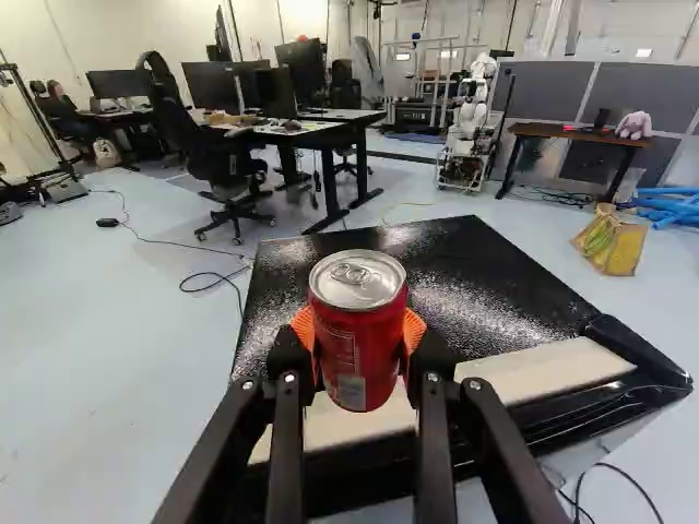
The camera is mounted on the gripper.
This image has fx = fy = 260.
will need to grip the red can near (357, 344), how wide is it 5.0 cm
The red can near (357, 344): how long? 11.0 cm
